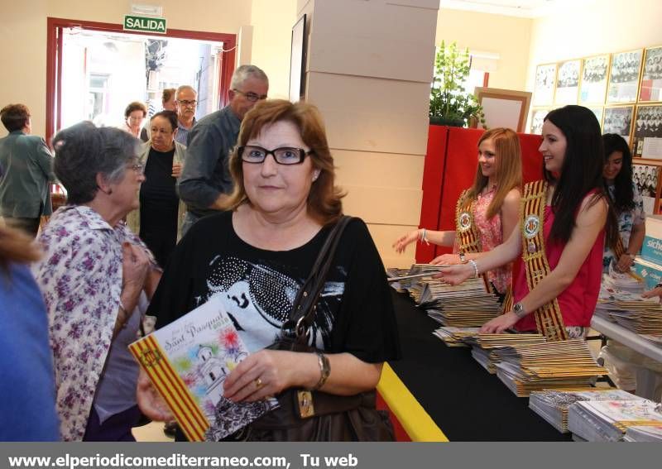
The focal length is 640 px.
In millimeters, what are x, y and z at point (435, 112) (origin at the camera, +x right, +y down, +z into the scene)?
(725, -849, 4434)

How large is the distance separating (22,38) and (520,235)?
688 cm

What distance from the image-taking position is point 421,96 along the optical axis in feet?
12.8

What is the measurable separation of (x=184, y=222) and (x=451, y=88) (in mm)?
2127

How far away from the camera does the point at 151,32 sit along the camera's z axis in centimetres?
747

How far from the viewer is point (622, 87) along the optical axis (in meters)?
7.60

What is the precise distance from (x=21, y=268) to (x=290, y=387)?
0.74 m

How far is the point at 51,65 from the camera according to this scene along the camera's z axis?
746 centimetres

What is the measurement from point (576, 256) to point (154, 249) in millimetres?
2627

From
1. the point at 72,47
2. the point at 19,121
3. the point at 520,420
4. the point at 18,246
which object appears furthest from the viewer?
the point at 72,47

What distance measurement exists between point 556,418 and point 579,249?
702 millimetres

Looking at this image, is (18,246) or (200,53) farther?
(200,53)

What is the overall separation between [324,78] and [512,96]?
1.77 meters

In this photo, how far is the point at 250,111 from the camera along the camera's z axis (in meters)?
1.52

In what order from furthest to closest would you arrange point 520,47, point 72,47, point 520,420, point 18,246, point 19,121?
point 520,47 > point 72,47 > point 19,121 > point 520,420 > point 18,246

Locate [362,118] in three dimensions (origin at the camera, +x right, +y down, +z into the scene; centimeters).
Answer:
(19, -69, 381)

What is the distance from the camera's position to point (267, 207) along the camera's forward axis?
1.42 metres

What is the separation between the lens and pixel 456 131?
436cm

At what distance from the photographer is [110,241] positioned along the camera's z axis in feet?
5.96

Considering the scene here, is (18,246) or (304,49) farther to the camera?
(304,49)

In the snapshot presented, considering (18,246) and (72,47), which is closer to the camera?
(18,246)

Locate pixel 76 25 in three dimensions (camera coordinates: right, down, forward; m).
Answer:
(-2.92, -2.40, 7.34)

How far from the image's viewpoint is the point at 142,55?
7930 millimetres
